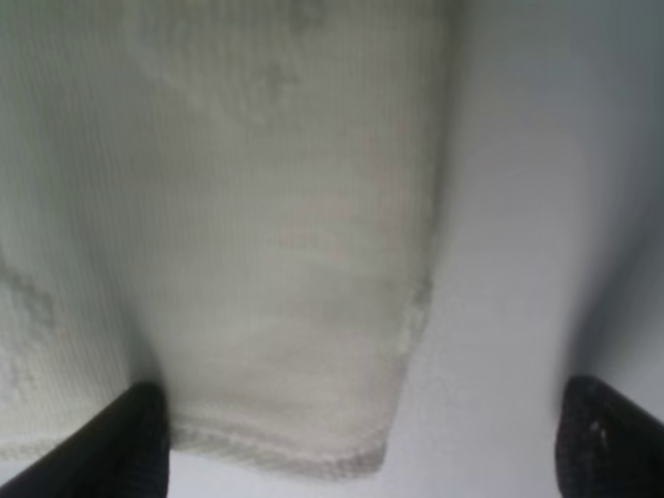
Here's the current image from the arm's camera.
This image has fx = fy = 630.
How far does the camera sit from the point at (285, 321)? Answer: The depth is 113 millimeters.
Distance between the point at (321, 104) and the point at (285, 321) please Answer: ~39 millimeters
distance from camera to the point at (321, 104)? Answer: Roughly 97 millimeters from the viewpoint.
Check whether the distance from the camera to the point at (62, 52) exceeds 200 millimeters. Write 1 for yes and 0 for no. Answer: 0
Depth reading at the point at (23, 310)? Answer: Maybe 113 millimeters.
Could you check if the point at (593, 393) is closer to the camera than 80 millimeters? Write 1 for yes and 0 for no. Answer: 0
